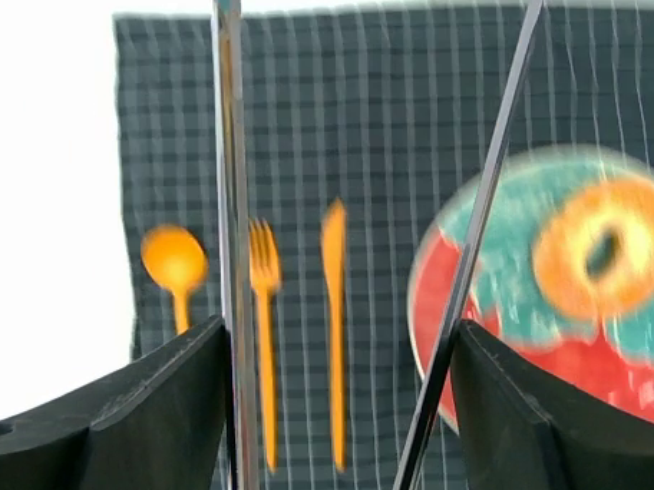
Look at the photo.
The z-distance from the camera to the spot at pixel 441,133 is 39.2 centimeters.
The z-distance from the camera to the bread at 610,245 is 35.0 centimeters.
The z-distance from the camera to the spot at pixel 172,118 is 40.2 centimeters.
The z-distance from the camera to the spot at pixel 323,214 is 39.8 centimeters.
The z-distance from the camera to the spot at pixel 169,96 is 40.2 centimeters.
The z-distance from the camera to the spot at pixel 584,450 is 5.8 centimeters.
